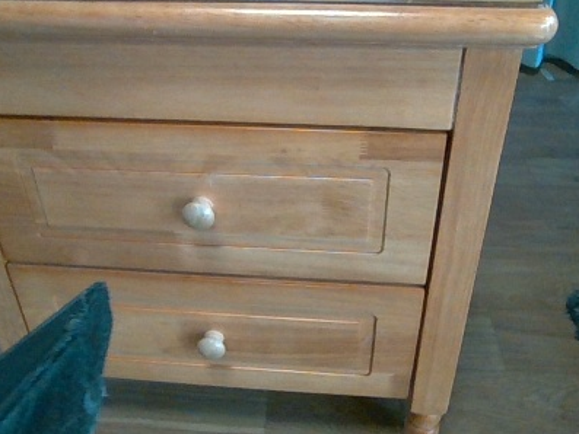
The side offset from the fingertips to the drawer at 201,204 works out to 7.5 cm to the left.
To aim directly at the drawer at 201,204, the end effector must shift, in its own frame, down.
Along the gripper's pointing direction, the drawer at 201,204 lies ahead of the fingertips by 29.7 cm.
